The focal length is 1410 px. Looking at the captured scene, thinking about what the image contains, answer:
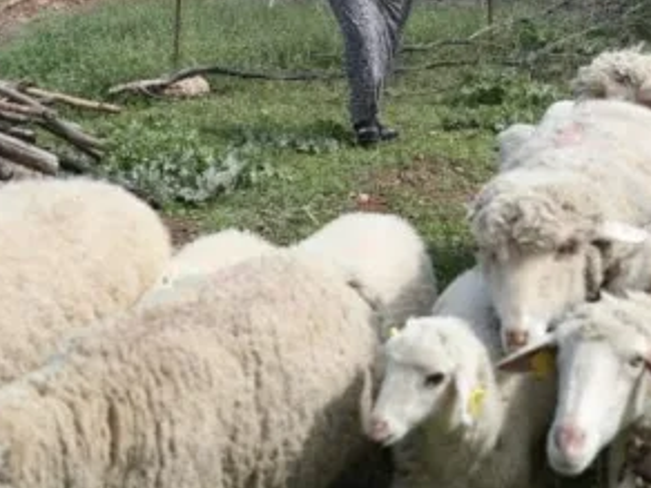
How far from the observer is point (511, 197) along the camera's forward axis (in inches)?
198

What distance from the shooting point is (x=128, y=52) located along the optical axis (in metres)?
12.4

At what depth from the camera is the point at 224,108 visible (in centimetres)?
1052

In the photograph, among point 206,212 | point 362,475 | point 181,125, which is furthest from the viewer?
point 181,125

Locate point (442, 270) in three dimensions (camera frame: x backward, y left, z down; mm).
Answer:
(-6933, -576, 131)

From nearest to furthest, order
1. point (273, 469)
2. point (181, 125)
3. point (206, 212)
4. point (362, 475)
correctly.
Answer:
1. point (273, 469)
2. point (362, 475)
3. point (206, 212)
4. point (181, 125)

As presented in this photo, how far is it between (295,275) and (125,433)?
90 cm

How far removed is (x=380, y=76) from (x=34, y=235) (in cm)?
420

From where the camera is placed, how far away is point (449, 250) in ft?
23.7

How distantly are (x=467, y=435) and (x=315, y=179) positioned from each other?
167 inches

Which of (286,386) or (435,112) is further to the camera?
(435,112)

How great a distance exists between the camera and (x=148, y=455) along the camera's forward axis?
13.9 feet

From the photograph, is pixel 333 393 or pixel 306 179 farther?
pixel 306 179

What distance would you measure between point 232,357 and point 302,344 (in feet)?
0.85

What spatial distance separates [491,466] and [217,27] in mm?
9411

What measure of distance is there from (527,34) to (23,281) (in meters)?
7.79

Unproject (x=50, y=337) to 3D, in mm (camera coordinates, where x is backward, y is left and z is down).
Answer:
(-5055, 957, 322)

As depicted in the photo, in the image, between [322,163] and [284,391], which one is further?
[322,163]

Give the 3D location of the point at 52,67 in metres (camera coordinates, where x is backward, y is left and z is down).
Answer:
(-12.07, 2.30, -1.50)

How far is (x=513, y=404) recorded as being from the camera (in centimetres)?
454

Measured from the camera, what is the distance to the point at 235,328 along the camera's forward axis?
14.9 ft

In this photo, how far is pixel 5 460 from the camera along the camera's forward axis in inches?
158

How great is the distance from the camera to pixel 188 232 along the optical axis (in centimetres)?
756
